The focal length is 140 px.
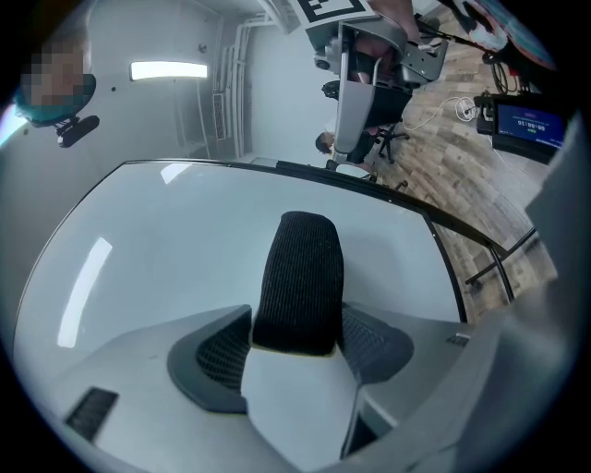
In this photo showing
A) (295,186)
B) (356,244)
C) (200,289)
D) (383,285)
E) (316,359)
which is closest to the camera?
(316,359)

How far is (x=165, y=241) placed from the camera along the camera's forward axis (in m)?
0.123

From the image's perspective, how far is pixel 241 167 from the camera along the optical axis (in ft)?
0.779

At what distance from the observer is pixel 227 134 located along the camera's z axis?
2.391 metres

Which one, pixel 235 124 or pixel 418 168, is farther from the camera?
pixel 235 124

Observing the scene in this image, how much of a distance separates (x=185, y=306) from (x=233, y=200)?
0.450 feet

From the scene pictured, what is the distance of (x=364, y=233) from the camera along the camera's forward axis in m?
0.170

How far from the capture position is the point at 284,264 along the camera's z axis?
0.101 metres

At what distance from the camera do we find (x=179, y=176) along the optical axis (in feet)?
0.670

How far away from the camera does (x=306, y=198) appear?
20.0 cm

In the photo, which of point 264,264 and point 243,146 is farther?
point 243,146

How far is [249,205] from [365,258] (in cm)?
15.4

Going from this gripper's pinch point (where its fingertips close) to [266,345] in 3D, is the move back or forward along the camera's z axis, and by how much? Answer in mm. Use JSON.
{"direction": "back", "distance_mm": 34}

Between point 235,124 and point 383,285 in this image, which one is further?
point 235,124

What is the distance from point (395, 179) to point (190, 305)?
202.4 cm

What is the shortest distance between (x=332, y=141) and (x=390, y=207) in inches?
72.66

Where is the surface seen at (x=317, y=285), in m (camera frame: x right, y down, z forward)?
(0.016, 0.036, 0.096)

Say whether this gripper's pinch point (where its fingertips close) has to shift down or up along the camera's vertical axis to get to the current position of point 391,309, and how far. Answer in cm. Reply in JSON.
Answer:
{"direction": "down", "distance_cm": 2.4}

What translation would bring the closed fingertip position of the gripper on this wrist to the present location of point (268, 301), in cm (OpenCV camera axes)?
(-2.5, -1.0, -2.4)

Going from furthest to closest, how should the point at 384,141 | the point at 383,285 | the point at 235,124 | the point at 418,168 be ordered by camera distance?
the point at 235,124
the point at 384,141
the point at 418,168
the point at 383,285

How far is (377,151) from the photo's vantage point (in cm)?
185.1

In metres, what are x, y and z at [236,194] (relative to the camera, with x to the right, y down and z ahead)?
(-0.082, -0.058, 0.186)

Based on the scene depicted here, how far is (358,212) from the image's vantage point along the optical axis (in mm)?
196

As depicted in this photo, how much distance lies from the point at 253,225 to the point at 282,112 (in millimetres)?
3293

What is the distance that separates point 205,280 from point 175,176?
0.228 m

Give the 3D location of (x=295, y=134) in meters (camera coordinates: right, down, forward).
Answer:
(0.006, -2.118, 2.567)

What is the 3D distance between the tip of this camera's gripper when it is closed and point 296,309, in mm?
28
